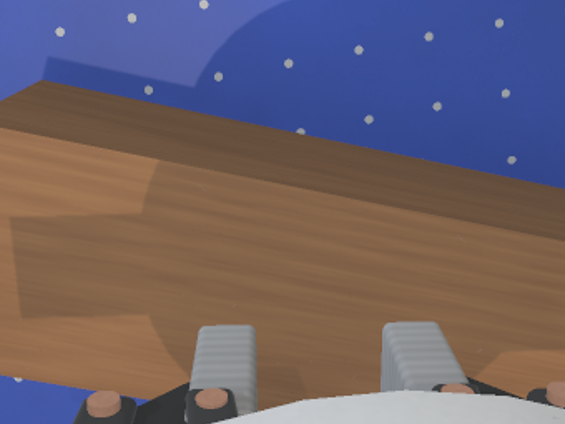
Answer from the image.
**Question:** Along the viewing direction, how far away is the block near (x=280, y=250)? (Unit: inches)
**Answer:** 6.5

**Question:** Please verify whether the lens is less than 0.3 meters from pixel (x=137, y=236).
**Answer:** yes

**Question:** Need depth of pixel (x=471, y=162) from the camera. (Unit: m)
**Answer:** 0.232

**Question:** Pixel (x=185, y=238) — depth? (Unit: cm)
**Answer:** 16.4

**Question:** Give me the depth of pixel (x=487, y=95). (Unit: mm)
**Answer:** 226

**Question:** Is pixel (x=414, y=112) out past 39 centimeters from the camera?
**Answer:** no

